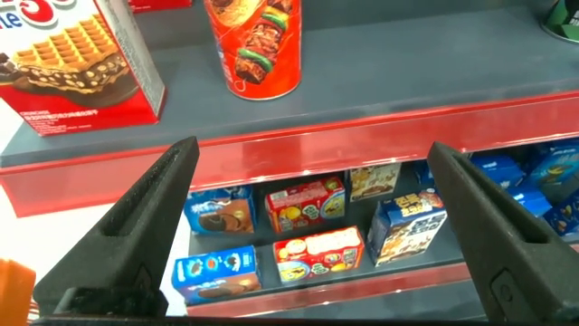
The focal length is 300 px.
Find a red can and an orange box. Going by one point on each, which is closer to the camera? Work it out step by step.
Red can: pixel (256, 25), depth ≈ 20.4 cm
Orange box: pixel (314, 254), depth ≈ 48.8 cm
Compare the depths: 20.4 < 48.8
Closer: red can
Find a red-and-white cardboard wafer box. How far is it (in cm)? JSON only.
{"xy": [81, 82], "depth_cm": 20.3}
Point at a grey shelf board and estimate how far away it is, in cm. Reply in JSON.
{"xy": [471, 55], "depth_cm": 27.2}
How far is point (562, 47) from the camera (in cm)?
27.5
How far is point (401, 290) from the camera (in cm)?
55.5
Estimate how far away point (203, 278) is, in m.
0.472
